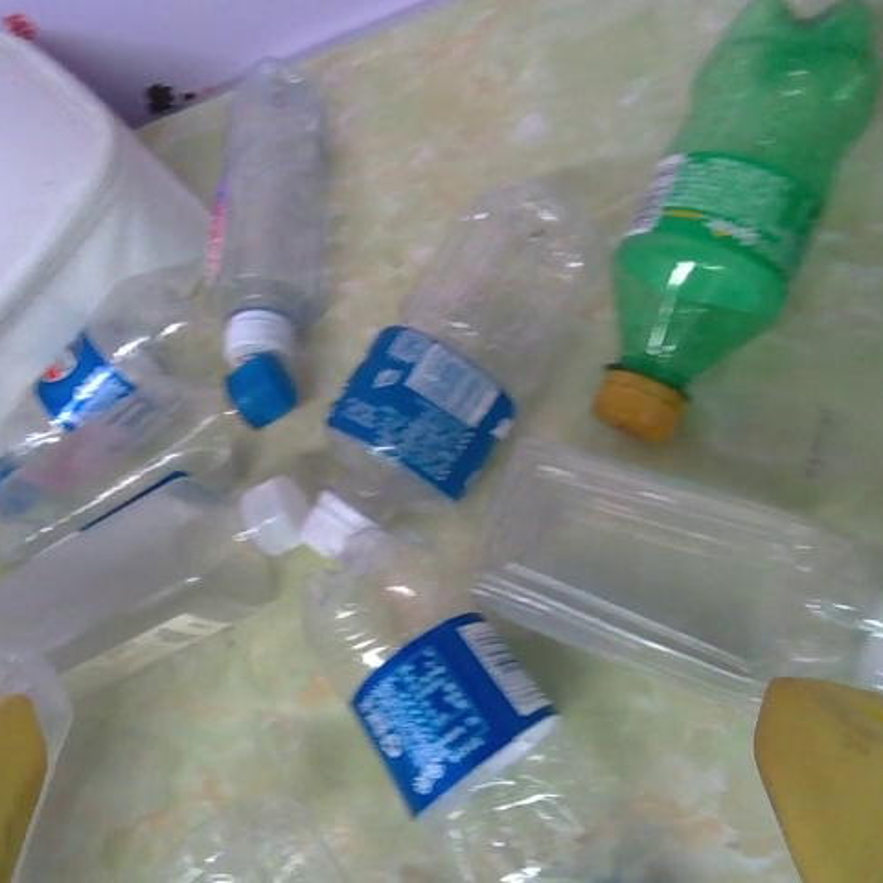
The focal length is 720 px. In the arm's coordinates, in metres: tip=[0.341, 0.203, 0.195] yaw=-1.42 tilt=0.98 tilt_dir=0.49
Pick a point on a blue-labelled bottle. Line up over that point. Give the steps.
Blue-labelled bottle: pixel (444, 707)
Where the gripper would land: (640, 767)
Gap right in the image ≈ -0.044 m
Gap up in the image ≈ 0.016 m
Image right, in the arm's axes = (cos(yaw), sin(yaw)) = (cos(-1.42), sin(-1.42)) = (0.150, -0.989)
Image up, in the arm's axes = (-sin(yaw), cos(yaw)) = (0.989, 0.150)
Move = gap right * image right + gap up * image up = -0.044 * (0.150, -0.989) + 0.016 * (0.989, 0.150) = (0.009, 0.046) m
New position = tip + move = (0.341, 0.203) + (0.009, 0.046) = (0.350, 0.249) m
Length of the move = sqrt(0.009^2 + 0.046^2) = 0.047 m
Already lined up (within 0.02 m)? 0.047 >= 0.02, so no
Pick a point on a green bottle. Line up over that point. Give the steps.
Green bottle: pixel (738, 194)
Where the gripper would land: (640, 767)
Gap right in the image ≈ 0.071 m
Gap up in the image ≈ 0.166 m
Image right, in the arm's axes = (cos(yaw), sin(yaw)) = (cos(-1.42), sin(-1.42)) = (0.150, -0.989)
Image up, in the arm's axes = (-sin(yaw), cos(yaw)) = (0.989, 0.150)
Move = gap right * image right + gap up * image up = 0.071 * (0.150, -0.989) + 0.166 * (0.989, 0.150) = (0.175, -0.045) m
New position = tip + move = (0.341, 0.203) + (0.175, -0.045) = (0.516, 0.158) m
Length of the move = sqrt(0.175^2 + (-0.045)^2) = 0.181 m
Already lined up (within 0.02 m)? 0.181 >= 0.02, so no
